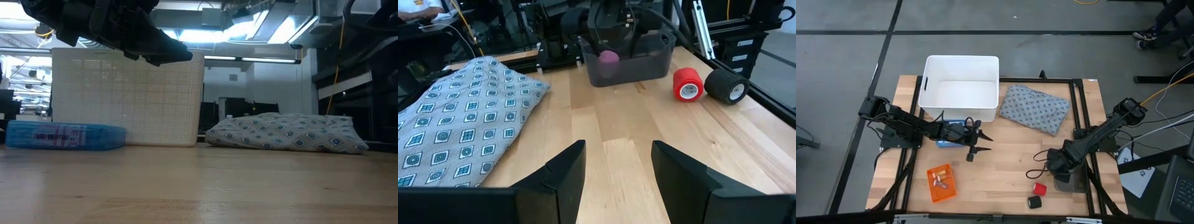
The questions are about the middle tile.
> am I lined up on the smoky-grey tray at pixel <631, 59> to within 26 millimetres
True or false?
False
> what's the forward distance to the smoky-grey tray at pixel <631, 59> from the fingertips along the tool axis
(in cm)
35 centimetres
